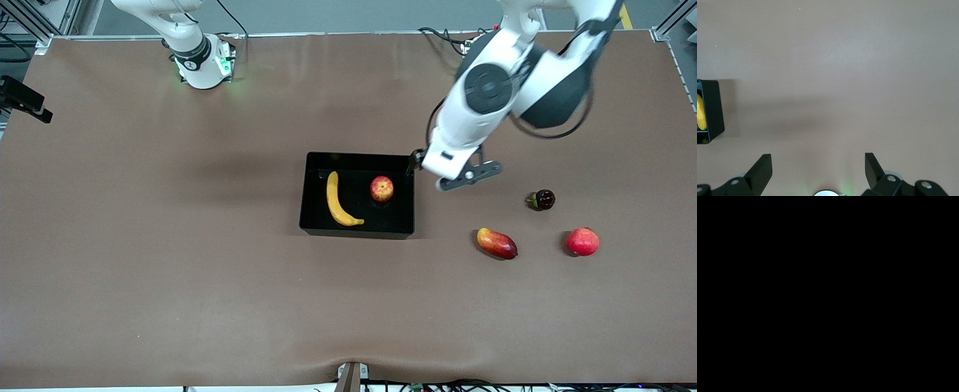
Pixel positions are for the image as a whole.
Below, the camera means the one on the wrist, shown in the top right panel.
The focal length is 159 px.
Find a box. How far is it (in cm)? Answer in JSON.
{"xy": [713, 110], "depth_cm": 59.6}
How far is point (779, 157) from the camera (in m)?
0.700
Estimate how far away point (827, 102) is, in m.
0.659
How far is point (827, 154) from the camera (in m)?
0.697
